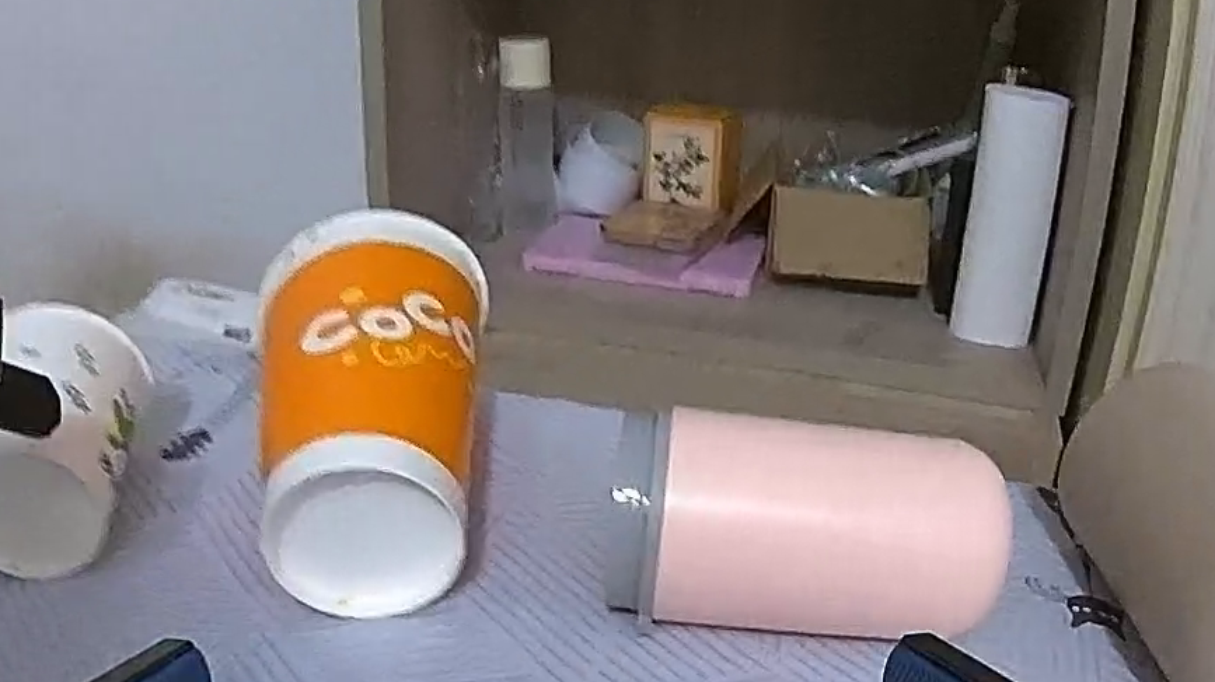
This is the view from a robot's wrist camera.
<question>Tapping the orange cup at x=373, y=304 on its left edge sends it which way, away from the centre or toward the centre of the image?</question>
<answer>Toward the centre</answer>
<question>Facing the camera, which way do I nudge the white paper cup at x=31, y=500 so it gets nearer the pink tumbler, my right or left?</question>
<answer>Left</answer>
<question>If the picture were reflected across its vertical centre line, is the orange cup at x=373, y=304 then to the right or left of the pink tumbler?</question>
<answer>Right</answer>
<question>If you set aside whichever of the white roll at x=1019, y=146 and the pink tumbler is farther from the camera, is the pink tumbler what remains?</question>
<answer>Yes</answer>
<question>Relative to the white roll, does the white paper cup at x=31, y=500 belong to the foreground or the background of the shot?</question>
<answer>The foreground</answer>
<question>To push the cardboard box at x=863, y=241 off the farther of the photo's left and right edges, which side of it do I poke, left or right?</question>
<answer>Right</answer>
